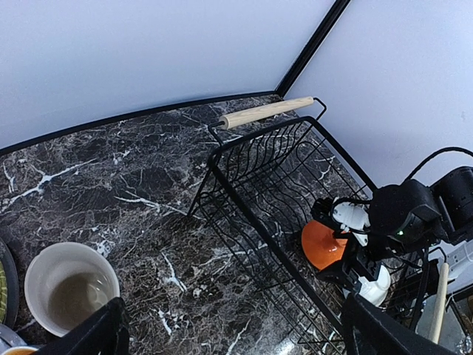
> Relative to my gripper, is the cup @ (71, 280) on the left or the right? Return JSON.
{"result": "left"}
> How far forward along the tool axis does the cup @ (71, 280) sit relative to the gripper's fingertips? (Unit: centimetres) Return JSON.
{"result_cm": 12.0}
